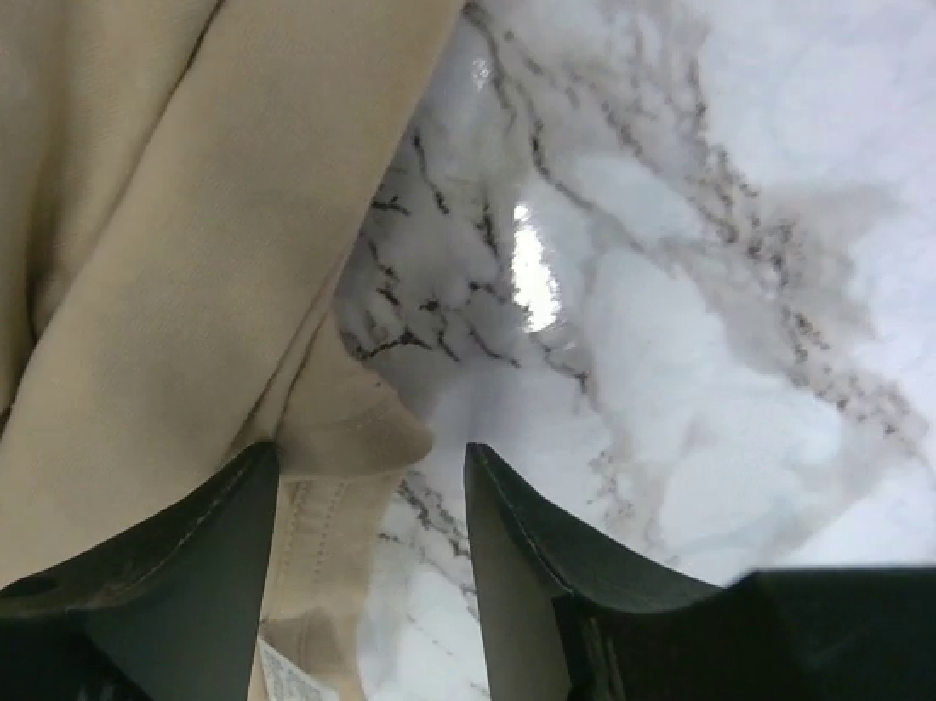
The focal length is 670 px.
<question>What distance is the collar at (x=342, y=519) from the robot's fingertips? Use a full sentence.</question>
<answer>Right now, the collar at (x=342, y=519) is 2.4 centimeters from the gripper tips.</answer>
